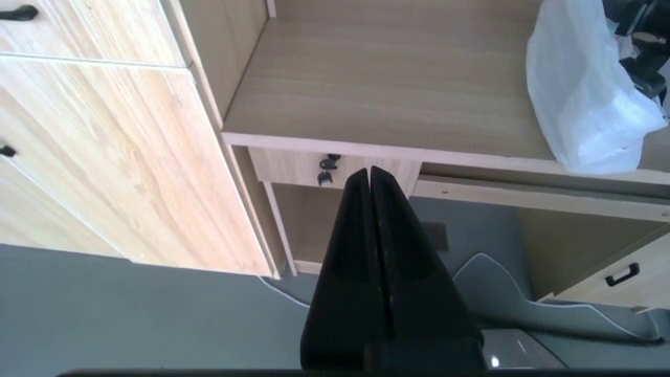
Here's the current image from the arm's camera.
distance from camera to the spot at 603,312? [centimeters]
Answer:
Around 108.3 cm
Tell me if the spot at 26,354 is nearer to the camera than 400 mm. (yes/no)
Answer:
No
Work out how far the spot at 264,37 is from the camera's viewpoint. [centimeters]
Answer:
Around 65.5 cm
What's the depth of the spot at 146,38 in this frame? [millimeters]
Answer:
Around 399 mm
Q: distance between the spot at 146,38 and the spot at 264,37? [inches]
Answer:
Around 11.6 in
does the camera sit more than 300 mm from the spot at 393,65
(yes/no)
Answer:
Yes
